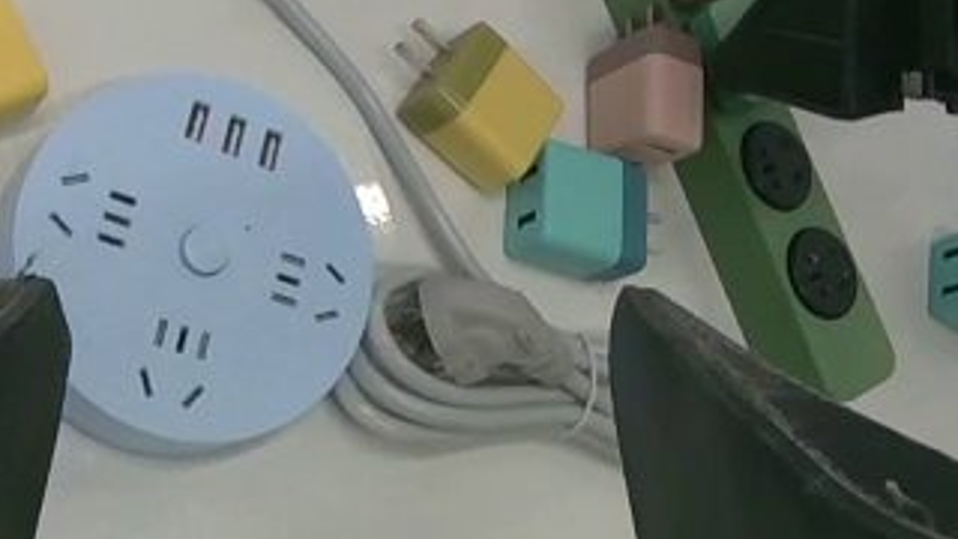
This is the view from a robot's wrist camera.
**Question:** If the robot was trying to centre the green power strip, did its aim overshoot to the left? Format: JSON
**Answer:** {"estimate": "yes"}

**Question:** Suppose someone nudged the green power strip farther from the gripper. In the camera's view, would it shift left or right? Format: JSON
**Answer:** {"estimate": "right"}

